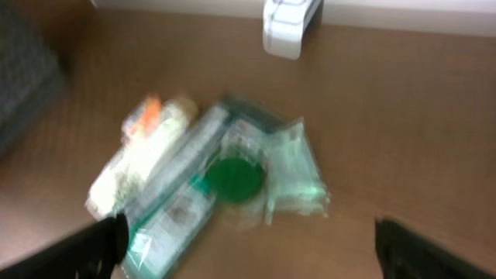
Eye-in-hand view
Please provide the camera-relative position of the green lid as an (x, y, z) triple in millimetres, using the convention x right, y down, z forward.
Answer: -13, 42, 278
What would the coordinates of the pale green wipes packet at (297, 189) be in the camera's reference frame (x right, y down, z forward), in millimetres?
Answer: 61, 60, 299
